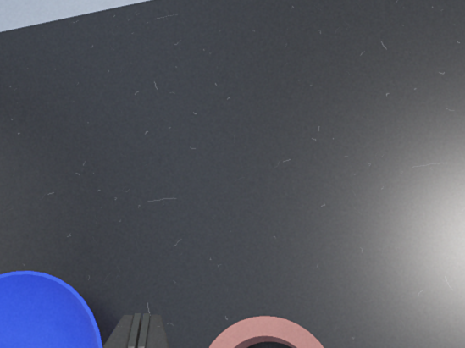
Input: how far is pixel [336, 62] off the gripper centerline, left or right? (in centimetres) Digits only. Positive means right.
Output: 16.5
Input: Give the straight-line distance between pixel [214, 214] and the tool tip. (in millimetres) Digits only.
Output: 313
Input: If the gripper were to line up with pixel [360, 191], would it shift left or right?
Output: right
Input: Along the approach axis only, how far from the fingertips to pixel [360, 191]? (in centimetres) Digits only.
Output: 28.2
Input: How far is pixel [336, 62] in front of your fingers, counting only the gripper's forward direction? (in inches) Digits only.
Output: 15.2
